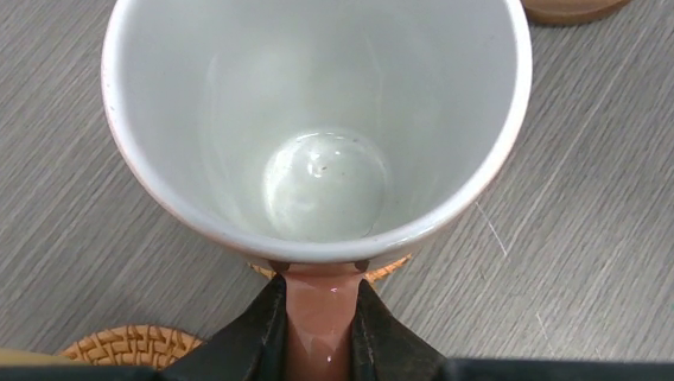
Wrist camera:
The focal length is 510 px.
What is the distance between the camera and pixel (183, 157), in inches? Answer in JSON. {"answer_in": 5}
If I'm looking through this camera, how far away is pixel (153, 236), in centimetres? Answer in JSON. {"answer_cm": 22}
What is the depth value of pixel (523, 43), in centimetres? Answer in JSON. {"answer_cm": 10}
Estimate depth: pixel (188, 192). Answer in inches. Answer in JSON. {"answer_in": 4}
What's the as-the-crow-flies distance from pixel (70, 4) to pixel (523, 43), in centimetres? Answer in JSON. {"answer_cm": 25}
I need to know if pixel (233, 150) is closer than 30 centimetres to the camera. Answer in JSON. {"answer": true}
